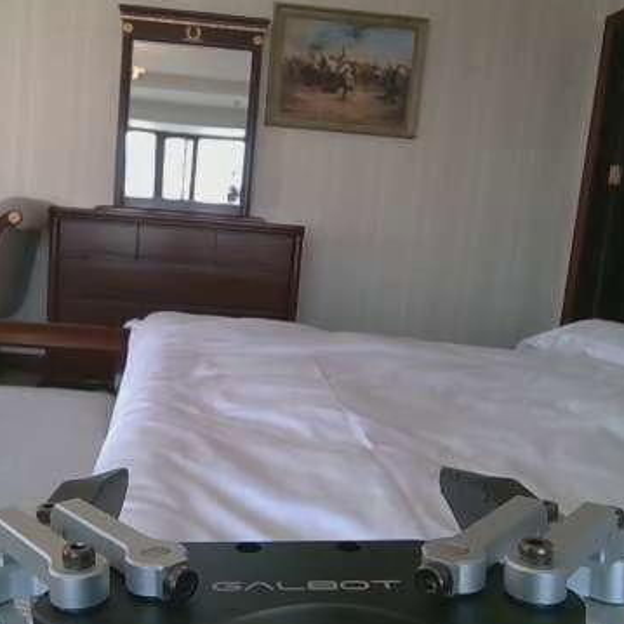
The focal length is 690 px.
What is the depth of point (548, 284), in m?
3.784
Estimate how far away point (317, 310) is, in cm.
370.3
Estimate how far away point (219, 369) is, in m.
1.171
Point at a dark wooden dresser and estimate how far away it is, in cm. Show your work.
Location: (124, 263)
Edges: (51, 265), (298, 273)
Size in pixels = √((298 − 51)² + (273 − 265)²) = 247 px
Real size ≈ 112.3 cm
Distance = focal length × real size ÷ size in pixels = 690 × 112.3 ÷ 247 = 313.7 cm
